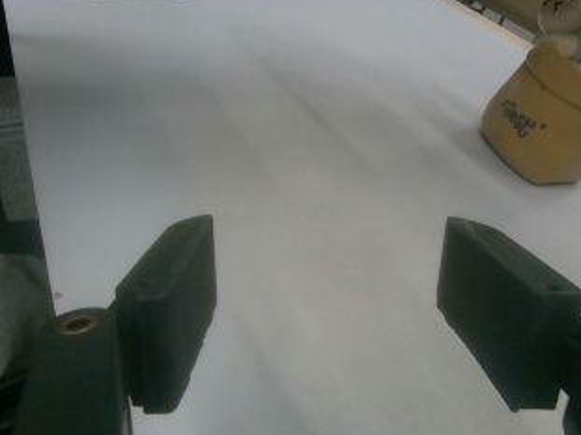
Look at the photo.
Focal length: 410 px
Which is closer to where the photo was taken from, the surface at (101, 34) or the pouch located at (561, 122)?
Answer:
the pouch located at (561, 122)
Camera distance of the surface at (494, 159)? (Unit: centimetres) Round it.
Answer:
29cm
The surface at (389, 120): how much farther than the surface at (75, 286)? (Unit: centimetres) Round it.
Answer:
13cm
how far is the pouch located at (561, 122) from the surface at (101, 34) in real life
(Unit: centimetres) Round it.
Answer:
34cm
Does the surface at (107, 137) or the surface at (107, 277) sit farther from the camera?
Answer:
the surface at (107, 137)
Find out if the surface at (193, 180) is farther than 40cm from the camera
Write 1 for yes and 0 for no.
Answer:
0
